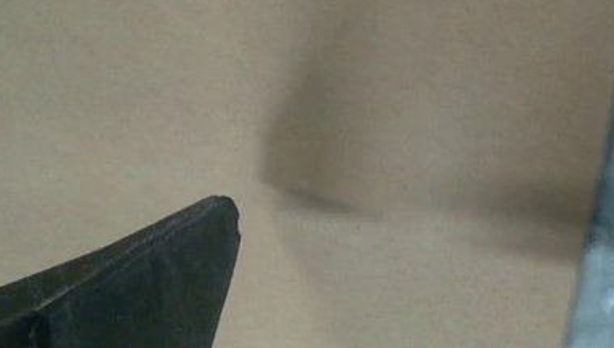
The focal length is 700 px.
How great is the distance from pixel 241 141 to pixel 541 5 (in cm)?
7.9

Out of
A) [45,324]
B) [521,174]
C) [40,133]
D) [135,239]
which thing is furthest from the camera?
[40,133]

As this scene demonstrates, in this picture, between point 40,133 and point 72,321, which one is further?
point 40,133

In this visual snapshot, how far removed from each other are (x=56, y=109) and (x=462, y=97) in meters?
0.104

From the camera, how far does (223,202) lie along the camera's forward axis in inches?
5.95

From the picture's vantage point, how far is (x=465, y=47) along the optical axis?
14.2 centimetres

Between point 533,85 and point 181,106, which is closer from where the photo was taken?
point 533,85

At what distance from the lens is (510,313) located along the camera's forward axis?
0.541 feet

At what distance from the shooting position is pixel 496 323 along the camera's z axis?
16.8 cm

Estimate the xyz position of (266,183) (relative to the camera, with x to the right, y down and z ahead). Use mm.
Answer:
(-9, 2, 176)

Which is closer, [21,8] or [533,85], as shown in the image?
[533,85]

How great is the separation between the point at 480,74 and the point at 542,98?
1.4cm

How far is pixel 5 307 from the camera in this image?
0.098 m

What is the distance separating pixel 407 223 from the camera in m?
0.165

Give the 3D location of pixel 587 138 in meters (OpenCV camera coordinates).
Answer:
(0.059, -0.007, 0.139)

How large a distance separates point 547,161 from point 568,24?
0.031m

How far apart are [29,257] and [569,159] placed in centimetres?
15.4

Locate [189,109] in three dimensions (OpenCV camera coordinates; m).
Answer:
(-0.027, -0.016, 0.175)

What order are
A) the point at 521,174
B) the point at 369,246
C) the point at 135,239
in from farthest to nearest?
1. the point at 369,246
2. the point at 521,174
3. the point at 135,239

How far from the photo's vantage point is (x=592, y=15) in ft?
0.420

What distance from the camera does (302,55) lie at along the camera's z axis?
0.517ft

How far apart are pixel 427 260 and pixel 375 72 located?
0.048 meters

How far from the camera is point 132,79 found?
178 millimetres
